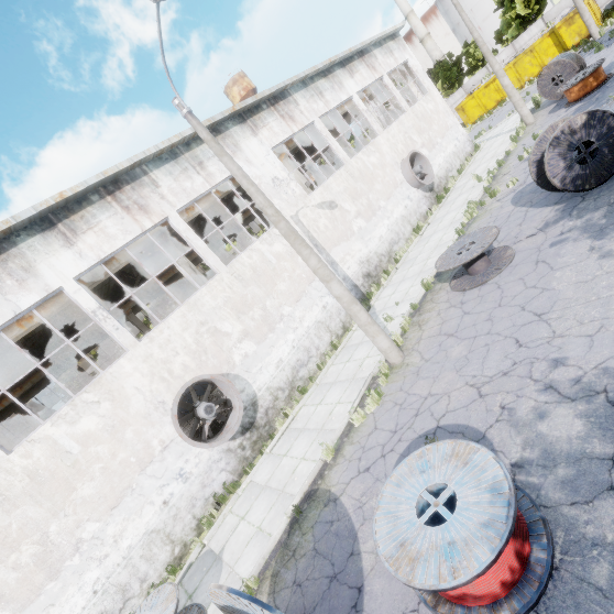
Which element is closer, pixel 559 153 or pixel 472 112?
pixel 559 153

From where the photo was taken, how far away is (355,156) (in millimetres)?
18898

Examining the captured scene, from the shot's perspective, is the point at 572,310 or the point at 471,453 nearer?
the point at 471,453

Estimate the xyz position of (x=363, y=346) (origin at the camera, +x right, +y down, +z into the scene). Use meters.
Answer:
(2.06, 1.43, 12.87)

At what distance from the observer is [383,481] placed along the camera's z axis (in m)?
6.97

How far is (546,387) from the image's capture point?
6.12m

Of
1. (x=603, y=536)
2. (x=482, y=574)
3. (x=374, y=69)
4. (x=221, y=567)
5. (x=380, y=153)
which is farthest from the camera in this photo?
(x=374, y=69)

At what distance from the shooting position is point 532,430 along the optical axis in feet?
18.6

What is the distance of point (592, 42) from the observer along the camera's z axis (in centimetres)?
2598

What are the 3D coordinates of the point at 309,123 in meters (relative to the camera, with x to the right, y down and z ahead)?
(0.12, -9.12, 17.82)

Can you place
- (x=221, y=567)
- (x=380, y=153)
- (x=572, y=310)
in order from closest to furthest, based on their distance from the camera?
(x=572, y=310) → (x=221, y=567) → (x=380, y=153)

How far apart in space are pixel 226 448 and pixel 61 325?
17.4 metres

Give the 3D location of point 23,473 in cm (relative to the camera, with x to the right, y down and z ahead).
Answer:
(-704, 414, 850)

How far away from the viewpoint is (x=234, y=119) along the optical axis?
1514 centimetres

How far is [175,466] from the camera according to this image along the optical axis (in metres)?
10.4

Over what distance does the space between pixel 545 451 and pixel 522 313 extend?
150 inches

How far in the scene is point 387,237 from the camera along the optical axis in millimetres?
18572

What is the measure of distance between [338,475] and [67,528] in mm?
7032

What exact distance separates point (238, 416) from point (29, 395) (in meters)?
20.4

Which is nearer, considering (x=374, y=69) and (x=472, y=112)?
(x=374, y=69)

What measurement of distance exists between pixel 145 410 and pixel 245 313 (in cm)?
467

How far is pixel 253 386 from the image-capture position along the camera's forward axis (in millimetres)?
12366

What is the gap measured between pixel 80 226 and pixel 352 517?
36.0 feet
